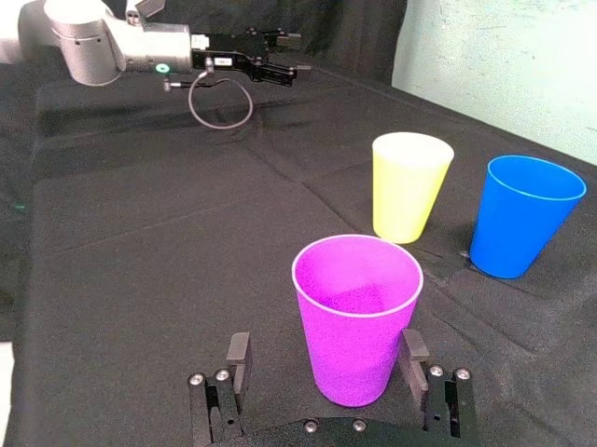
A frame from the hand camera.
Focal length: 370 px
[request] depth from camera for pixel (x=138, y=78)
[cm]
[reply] about 74.9 centimeters
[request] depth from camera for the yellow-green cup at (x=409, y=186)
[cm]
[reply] about 28.3 centimeters
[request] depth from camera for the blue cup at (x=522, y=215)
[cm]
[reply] about 25.0 centimeters
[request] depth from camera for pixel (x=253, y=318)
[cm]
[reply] about 25.9 centimeters
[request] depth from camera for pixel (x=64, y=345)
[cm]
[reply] about 24.1 centimeters
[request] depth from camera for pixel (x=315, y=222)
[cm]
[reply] about 35.2 centimeters
